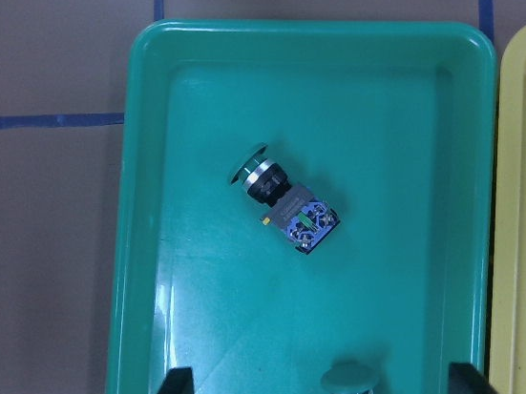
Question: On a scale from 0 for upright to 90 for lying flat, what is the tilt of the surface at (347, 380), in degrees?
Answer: 9

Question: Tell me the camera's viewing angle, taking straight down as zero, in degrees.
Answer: 9

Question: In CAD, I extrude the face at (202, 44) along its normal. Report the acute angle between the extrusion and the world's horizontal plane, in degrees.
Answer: 27

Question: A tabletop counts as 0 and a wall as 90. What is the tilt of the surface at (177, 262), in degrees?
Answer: 1

